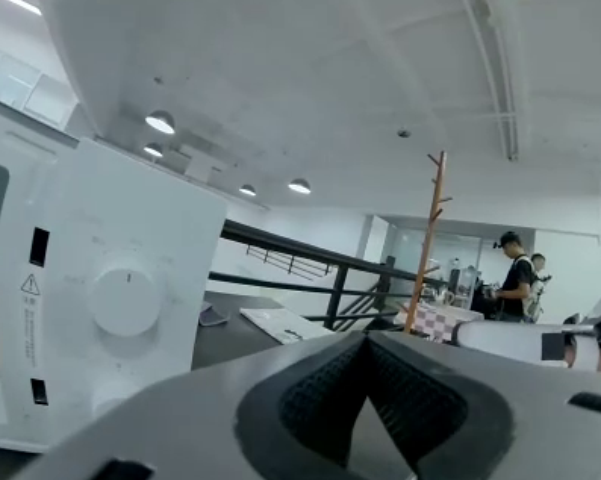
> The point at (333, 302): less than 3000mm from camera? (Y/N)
Y
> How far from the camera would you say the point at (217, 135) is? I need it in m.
5.37m
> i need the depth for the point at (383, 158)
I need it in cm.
454cm
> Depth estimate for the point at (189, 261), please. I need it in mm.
143mm
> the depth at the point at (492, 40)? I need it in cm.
124cm
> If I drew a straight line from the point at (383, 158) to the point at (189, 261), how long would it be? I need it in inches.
200in
